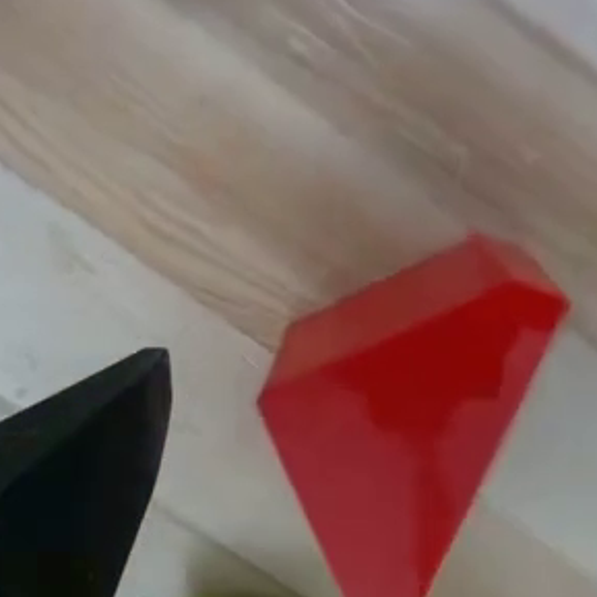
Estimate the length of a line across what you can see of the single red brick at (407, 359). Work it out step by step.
Physical span ≈ 5.9 cm
Edges: (318, 542), (468, 238)
Span in pixels = √((468 − 318)² + (542 − 238)²) = 339 px
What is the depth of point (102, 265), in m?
0.13
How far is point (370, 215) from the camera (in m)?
0.13
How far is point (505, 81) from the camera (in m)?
0.12
